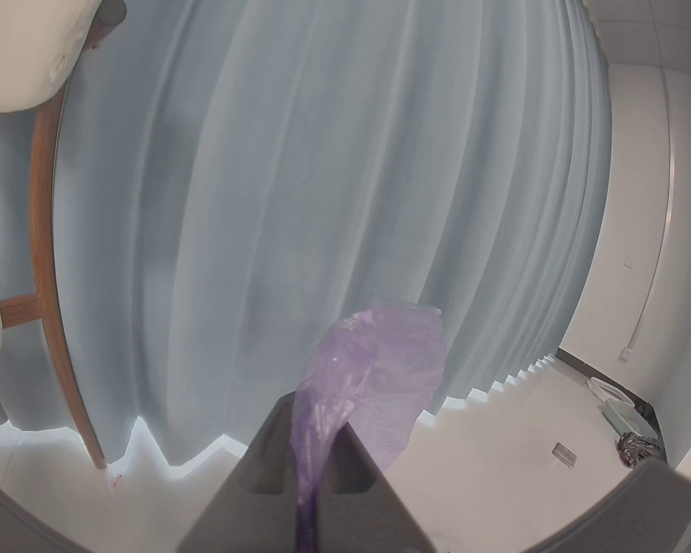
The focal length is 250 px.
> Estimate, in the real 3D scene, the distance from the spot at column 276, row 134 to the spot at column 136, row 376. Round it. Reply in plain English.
distance from the spot at column 276, row 134 to the spot at column 136, row 376 is roughly 52 cm
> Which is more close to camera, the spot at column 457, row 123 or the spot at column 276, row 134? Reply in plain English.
Between the spot at column 276, row 134 and the spot at column 457, row 123, the nearer to the camera turns out to be the spot at column 276, row 134.
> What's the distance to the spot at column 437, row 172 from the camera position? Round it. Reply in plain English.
The photo places the spot at column 437, row 172 at a depth of 42 cm.
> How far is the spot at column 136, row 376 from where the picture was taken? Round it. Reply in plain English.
In this image, the depth of the spot at column 136, row 376 is roughly 36 cm.
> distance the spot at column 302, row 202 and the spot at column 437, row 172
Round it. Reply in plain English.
Taking depth into account, the spot at column 302, row 202 and the spot at column 437, row 172 are 25 cm apart.
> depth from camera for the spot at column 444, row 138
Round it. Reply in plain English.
The z-distance from the camera to the spot at column 444, row 138 is 40 cm.
